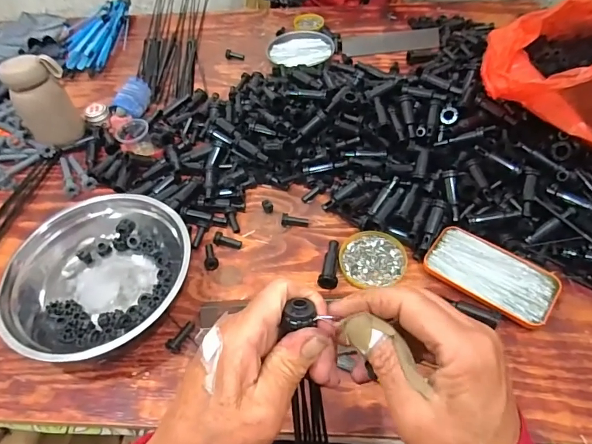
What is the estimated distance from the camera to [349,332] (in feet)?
0.801

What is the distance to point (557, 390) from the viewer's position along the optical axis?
434mm

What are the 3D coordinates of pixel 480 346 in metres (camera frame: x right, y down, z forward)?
(0.094, 0.063, 0.214)

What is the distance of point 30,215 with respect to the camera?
0.638 m

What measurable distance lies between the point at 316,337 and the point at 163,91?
70.2 cm

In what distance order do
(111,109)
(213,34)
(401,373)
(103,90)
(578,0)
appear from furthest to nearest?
(213,34), (103,90), (111,109), (578,0), (401,373)

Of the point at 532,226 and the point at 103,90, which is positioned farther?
the point at 103,90

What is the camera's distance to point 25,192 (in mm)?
657

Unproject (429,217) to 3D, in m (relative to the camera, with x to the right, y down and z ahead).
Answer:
(0.169, -0.006, 0.533)

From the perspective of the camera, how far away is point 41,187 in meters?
0.669

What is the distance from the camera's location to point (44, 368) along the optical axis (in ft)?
1.611

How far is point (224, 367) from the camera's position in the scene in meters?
0.229

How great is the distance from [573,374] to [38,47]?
3.536 feet

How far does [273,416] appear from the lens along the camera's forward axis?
0.729 ft

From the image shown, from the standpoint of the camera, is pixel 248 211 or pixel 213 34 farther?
pixel 213 34

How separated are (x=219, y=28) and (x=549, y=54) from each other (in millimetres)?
678

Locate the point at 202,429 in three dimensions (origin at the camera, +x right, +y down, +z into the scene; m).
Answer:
(-0.050, 0.111, 0.224)

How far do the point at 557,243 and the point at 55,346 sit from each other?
625 millimetres

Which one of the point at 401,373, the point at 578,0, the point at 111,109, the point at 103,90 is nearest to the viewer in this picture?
the point at 401,373

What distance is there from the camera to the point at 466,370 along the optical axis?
21.0cm

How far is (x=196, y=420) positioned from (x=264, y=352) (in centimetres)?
5.0

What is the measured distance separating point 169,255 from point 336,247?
8.75 inches

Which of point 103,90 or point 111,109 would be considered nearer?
point 111,109
